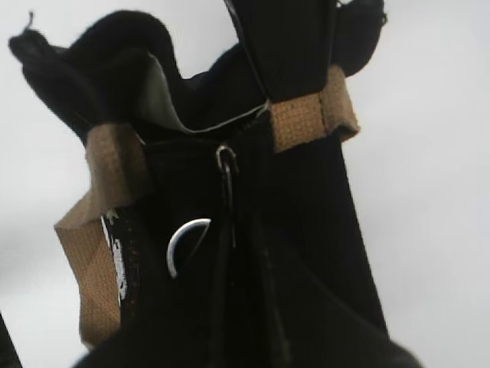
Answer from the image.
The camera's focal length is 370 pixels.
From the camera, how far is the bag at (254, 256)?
0.094 m
